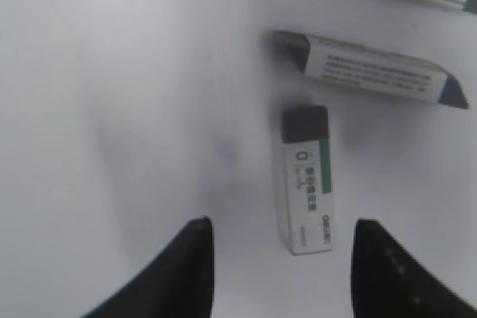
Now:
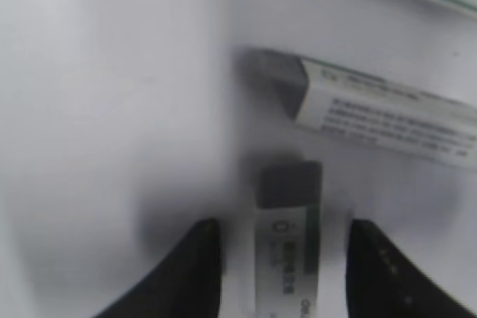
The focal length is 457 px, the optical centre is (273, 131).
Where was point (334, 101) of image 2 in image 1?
[328, 56]
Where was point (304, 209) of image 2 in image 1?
[317, 142]
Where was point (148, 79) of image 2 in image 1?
[206, 57]
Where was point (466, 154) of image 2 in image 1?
[424, 89]
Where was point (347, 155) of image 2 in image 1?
[345, 103]
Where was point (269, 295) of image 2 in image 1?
[298, 211]
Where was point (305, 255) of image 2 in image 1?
[321, 178]
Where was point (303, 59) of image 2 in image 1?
[306, 35]
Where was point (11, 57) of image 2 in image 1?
[120, 48]
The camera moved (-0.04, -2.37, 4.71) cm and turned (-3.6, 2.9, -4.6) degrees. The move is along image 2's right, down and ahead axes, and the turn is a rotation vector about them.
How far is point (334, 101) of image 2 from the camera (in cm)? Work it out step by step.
In image 1: (328, 56)
Lens distortion: small
Without the rotation = (328, 56) rotated by (3.6, -2.9, 4.6) degrees = (312, 30)
Shift in y = 30 - 101 = -71 px
Pixels from centre = 30 - 131 = -101 px
Depth = (focal length * move down - pixels from centre * move ahead) / shift = (457 * (-2.37) - (-101) * 4.71) / (-71) = (-1083.09 - (-475.71)) / (-71) = -607.38 / (-71) = 8.6 cm
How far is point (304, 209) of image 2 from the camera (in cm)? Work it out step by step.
In image 1: (317, 142)
Lens distortion: small
Without the rotation = (317, 142) rotated by (3.6, -2.9, 4.6) degrees = (294, 116)
Shift in y = 116 - 209 = -93 px
Pixels from centre = 116 - 131 = -15 px
Depth = (focal length * move down - pixels from centre * move ahead) / shift = (457 * (-2.37) - (-15) * 4.71) / (-93) = (-1083.09 - (-70.65)) / (-93) = -1012.44 / (-93) = 10.9 cm
